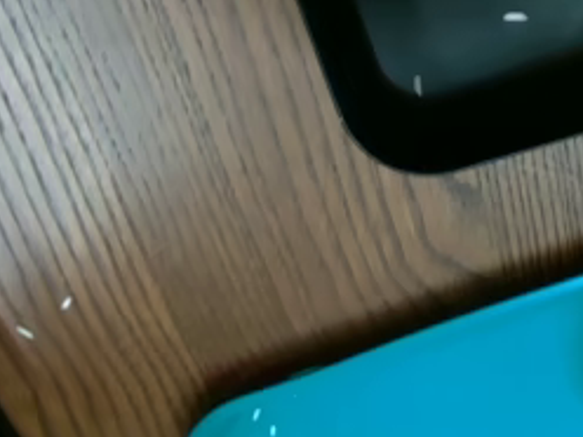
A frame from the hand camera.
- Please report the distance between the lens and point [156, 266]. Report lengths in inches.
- Somewhere near 11.2in.
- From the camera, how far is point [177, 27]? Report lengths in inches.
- That's 9.6in.
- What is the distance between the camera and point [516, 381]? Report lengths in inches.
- Looks like 11.3in.
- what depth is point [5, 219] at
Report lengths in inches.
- 11.1in or so.
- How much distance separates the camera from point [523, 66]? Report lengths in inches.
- The camera is 9.1in from point [523, 66].
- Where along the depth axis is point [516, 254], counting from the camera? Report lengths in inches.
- Its depth is about 10.4in.
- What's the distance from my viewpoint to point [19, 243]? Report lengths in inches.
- Depth: 11.3in.
